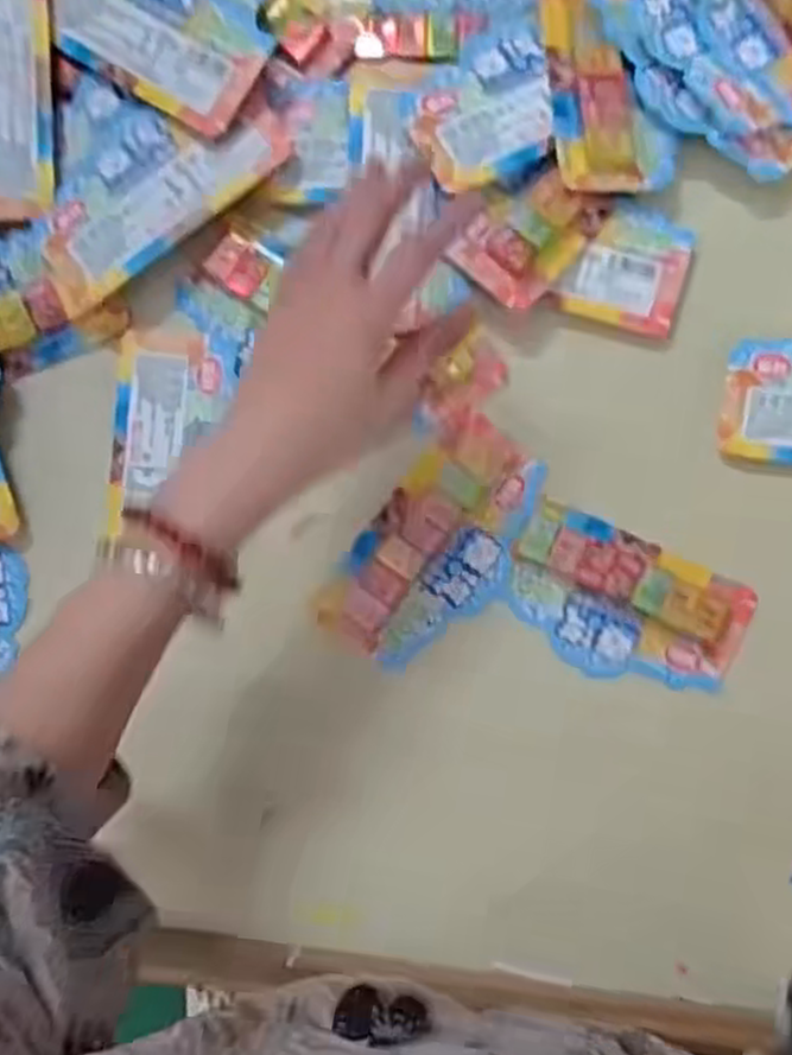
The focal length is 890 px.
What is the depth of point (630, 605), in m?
0.488
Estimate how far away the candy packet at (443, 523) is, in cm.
49.6
